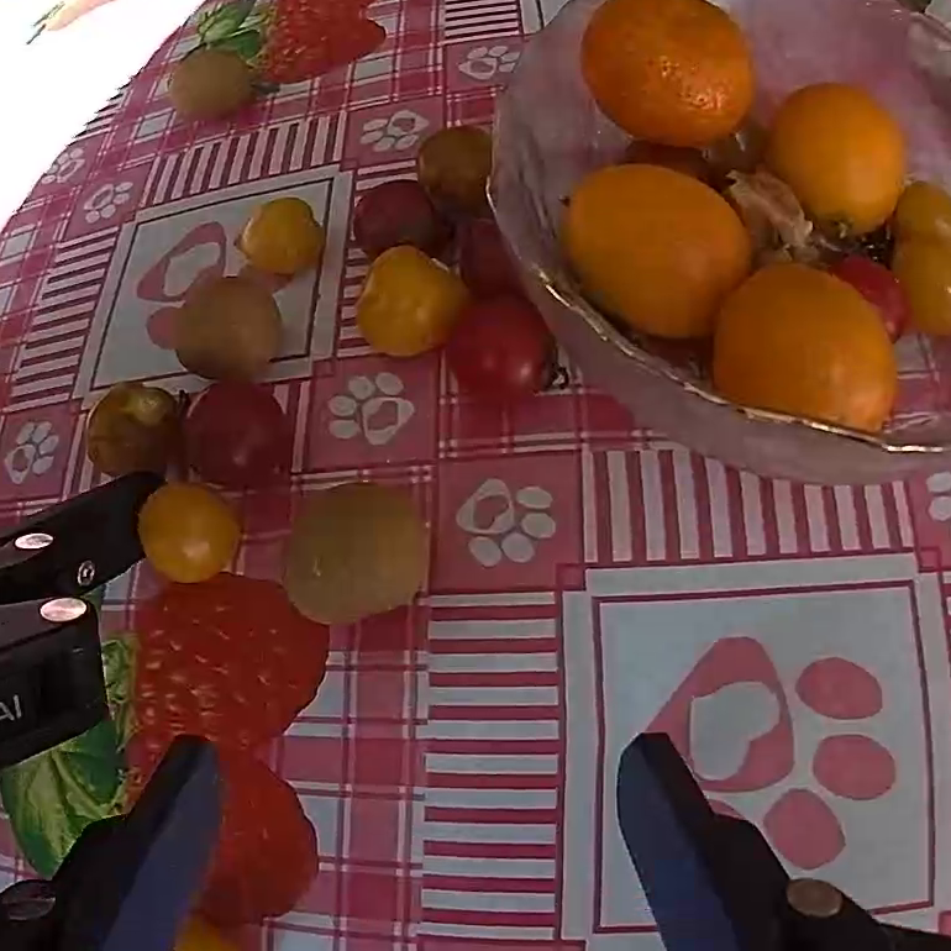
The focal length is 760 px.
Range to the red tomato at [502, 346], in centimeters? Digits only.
13.9

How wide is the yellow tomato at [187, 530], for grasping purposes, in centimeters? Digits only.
2.1

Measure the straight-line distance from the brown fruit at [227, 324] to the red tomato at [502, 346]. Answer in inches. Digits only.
2.4

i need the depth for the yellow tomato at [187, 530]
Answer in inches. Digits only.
5.8

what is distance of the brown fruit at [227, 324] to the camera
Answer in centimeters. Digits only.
15.6

